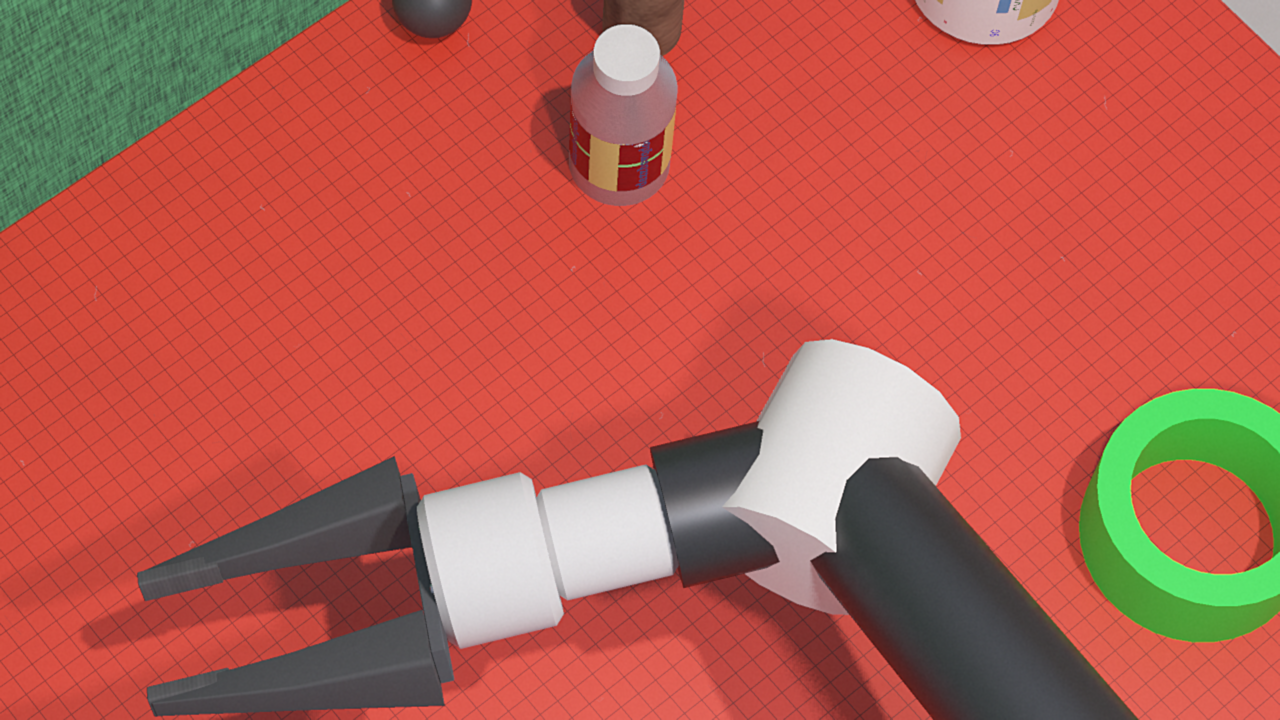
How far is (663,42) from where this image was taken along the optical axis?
1.44 metres

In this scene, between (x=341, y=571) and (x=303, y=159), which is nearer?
(x=341, y=571)

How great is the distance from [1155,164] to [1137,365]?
11.1cm

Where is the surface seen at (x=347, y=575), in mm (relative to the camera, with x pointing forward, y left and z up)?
(1328, 133, -98)

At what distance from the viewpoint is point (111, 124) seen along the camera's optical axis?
194.8 centimetres

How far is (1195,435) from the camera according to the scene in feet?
4.41

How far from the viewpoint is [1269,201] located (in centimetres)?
142.9

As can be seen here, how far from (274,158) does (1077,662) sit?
1.710 feet

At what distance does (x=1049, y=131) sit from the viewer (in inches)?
56.74

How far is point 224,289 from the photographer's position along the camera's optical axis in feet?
4.55

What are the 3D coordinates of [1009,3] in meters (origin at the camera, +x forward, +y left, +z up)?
(1.420, -0.180, 0.174)

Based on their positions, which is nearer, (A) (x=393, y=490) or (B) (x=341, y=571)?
(A) (x=393, y=490)

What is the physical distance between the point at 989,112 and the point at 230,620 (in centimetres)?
45.0

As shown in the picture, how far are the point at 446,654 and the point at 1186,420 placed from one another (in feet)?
1.24

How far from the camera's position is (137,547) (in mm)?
1329

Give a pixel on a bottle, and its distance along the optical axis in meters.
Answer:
(622,118), 1.345 meters

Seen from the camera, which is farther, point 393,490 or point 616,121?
point 616,121

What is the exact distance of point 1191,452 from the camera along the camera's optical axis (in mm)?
1360
